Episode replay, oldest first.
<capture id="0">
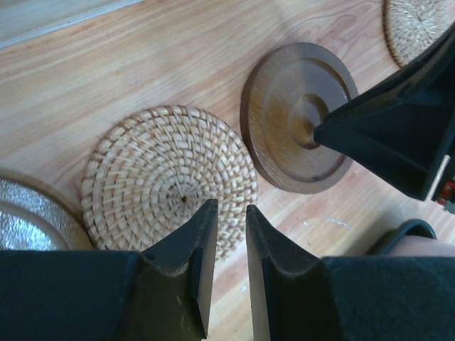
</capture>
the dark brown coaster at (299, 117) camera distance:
20.2 centimeters
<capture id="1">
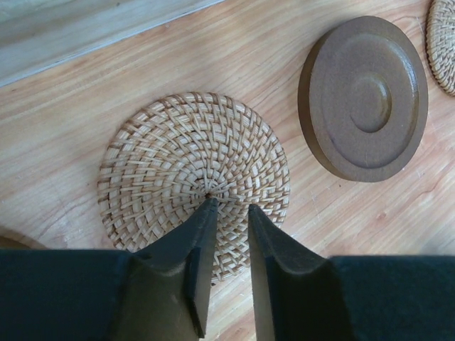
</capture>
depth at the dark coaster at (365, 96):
18.8 centimeters
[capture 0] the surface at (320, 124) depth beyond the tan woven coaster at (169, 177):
3.1 centimeters
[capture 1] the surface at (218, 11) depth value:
15.1 centimeters
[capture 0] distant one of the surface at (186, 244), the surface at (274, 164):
the surface at (274, 164)
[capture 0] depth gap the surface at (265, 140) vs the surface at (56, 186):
4.8 centimeters
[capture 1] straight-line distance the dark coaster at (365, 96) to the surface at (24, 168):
20.1 centimeters
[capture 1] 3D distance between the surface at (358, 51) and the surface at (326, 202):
10.1 centimeters
